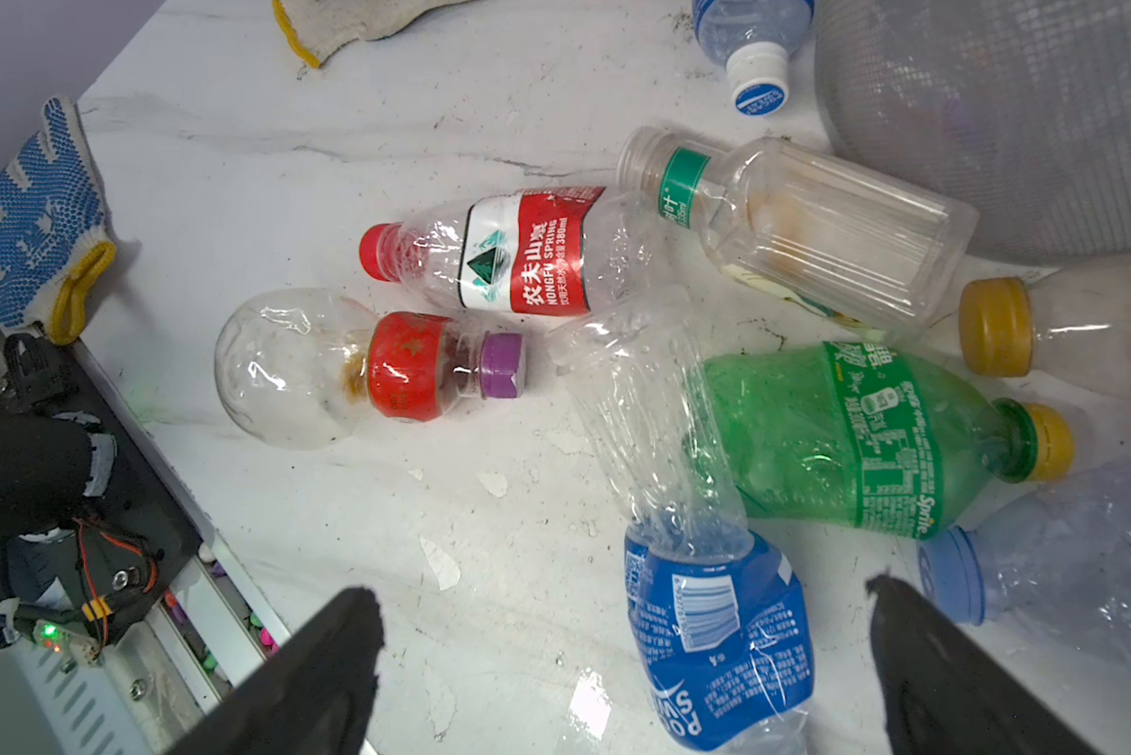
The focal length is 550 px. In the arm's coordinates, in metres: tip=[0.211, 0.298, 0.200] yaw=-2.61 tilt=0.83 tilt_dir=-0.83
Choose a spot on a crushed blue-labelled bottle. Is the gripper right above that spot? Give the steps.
Crushed blue-labelled bottle: pixel (716, 596)
Going straight down, the gripper lands at: (683, 550)
Gap right in the image ≈ 0.011 m
Gap up in the image ≈ -0.013 m
Image right, in the arm's axes = (cos(yaw), sin(yaw)) = (cos(-2.61), sin(-2.61)) = (-0.862, -0.507)
Image up, in the arm's axes = (-sin(yaw), cos(yaw)) = (0.507, -0.862)
Move = gap right × image right + gap up × image up = 0.011 × (-0.862, -0.507) + (-0.013) × (0.507, -0.862) = (-0.016, 0.006) m
Goal = tip + move = (0.211, 0.298) + (-0.016, 0.006) = (0.195, 0.304) m
Length of the move = √((-0.016)² + 0.006²) = 0.017 m
Lined up (within 0.02 m)? 0.017 < 0.02, so yes
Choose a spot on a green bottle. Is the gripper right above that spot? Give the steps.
Green bottle: pixel (863, 439)
Going straight down, the gripper lands at: (683, 550)
Gap right in the image ≈ 0.071 m
Gap up in the image ≈ 0.037 m
Image right, in the arm's axes = (cos(yaw), sin(yaw)) = (cos(-2.61), sin(-2.61)) = (-0.862, -0.507)
Image up, in the arm's axes = (-sin(yaw), cos(yaw)) = (0.507, -0.862)
Move = gap right × image right + gap up × image up = 0.071 × (-0.862, -0.507) + 0.037 × (0.507, -0.862) = (-0.042, -0.068) m
Goal = tip + move = (0.211, 0.298) + (-0.042, -0.068) = (0.169, 0.230) m
Length of the move = √((-0.042)² + (-0.068)²) = 0.080 m
Lined up (within 0.02 m)? 0.080 ≥ 0.02, so no
